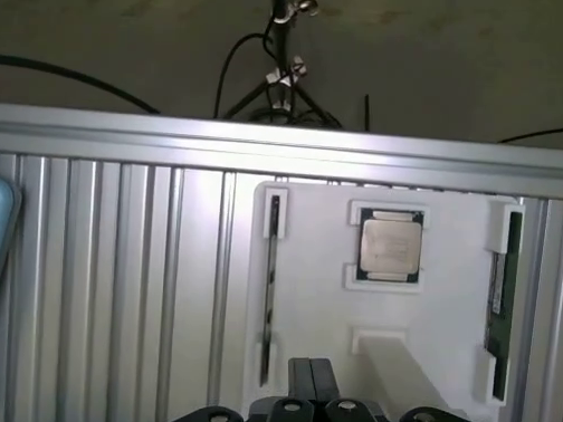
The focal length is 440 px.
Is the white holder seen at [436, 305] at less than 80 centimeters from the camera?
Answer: Yes
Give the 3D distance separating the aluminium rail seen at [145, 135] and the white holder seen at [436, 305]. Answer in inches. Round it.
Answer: 10 inches
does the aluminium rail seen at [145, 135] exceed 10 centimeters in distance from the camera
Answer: Yes
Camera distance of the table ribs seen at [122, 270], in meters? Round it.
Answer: 0.34 meters
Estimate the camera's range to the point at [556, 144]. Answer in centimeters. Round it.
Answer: 117 centimeters
